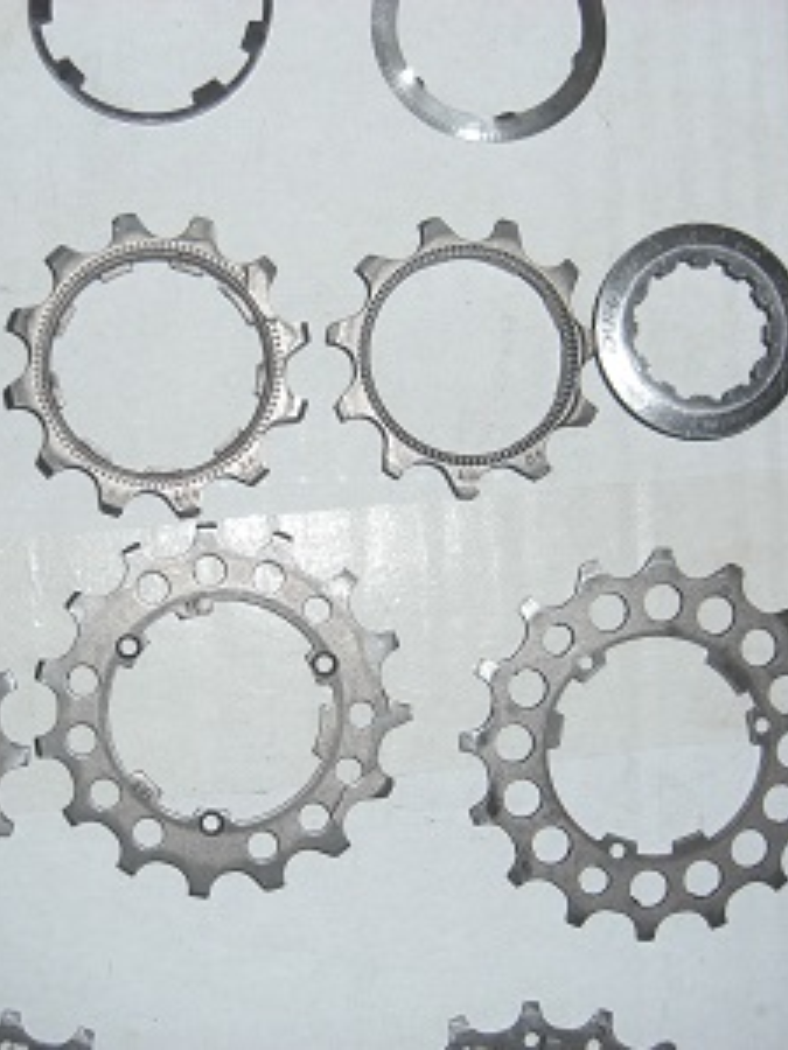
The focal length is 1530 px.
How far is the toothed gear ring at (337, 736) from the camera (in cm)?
25.7
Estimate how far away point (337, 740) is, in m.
0.256
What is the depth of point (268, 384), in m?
0.252
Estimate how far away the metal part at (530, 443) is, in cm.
25.5
